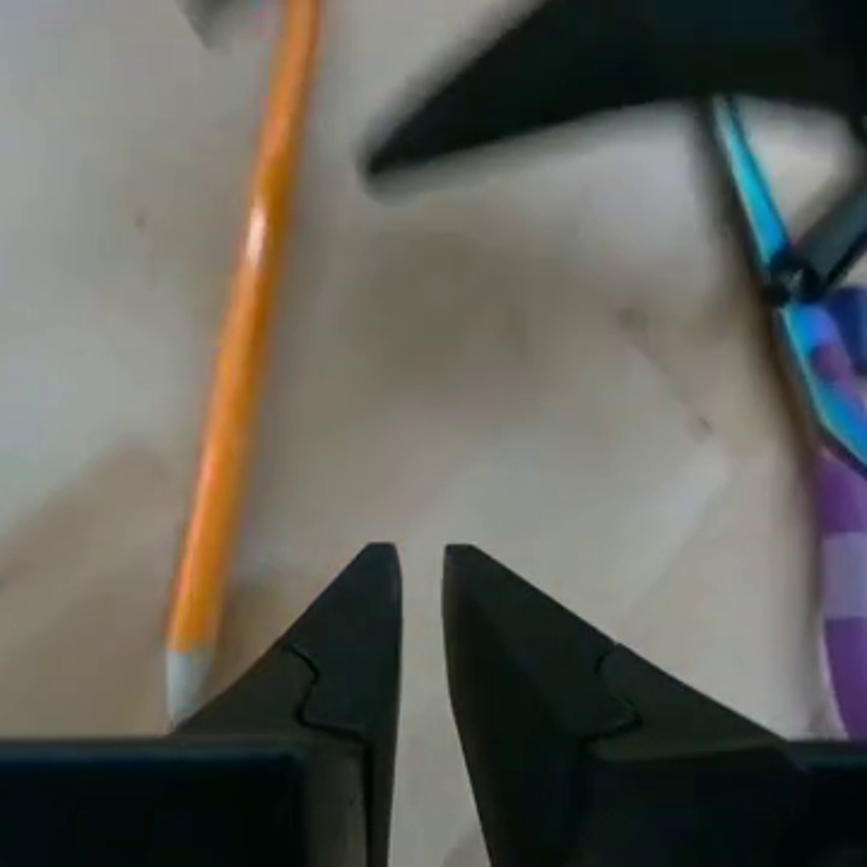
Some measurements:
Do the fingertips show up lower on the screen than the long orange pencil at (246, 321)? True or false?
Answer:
True
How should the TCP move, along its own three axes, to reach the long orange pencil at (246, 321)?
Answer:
Left 0.029 m, then up 0.029 m, then forward 0.037 m
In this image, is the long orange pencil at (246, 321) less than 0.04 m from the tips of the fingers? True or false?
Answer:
False
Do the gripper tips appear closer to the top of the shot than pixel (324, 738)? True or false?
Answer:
True
